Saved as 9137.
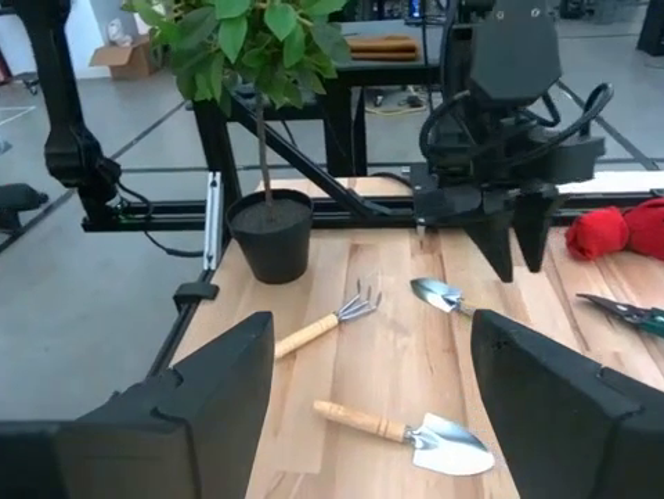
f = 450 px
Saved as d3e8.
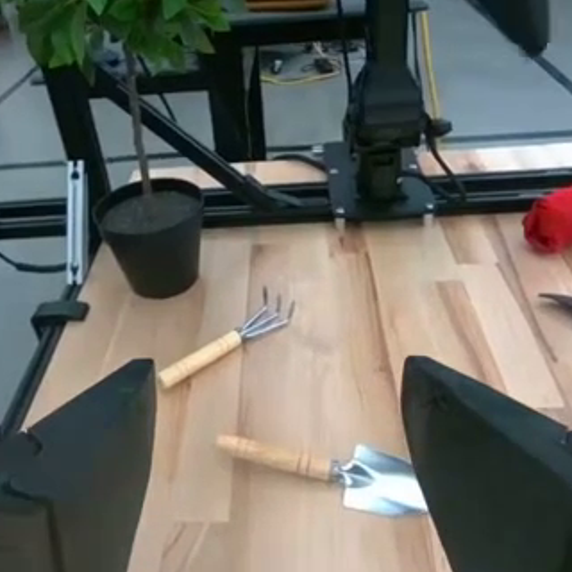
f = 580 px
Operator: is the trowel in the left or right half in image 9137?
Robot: right
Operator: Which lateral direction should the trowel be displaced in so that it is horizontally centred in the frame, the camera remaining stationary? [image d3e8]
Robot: left
